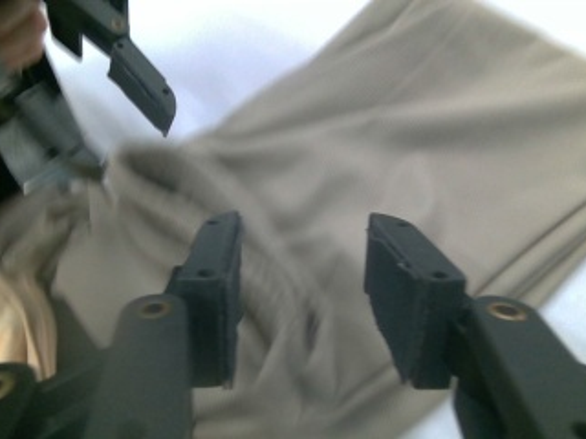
### Depth to the cloth at (433,119), please. (Unit: millimetres)
215

### Estimate the distance from the camera to the spot at (66,350). (Unit: millimetres)
247

### Quick one: depth of the spot at (165,313) in millimetres?
64

### What's the distance from my viewpoint to the spot at (488,161) in millimetres?
200

### Distance from camera to the spot at (484,207): does it exceed 120 mm? Yes or no?
yes

### Estimate the distance from the camera to the spot at (92,341). (Unit: millimetres)
250

### For this image, is the spot at (420,141) less than 400 mm away from the camera? Yes or no?
yes

### Can you tell how far the spot at (359,70) is from the camera in millimetres?
242

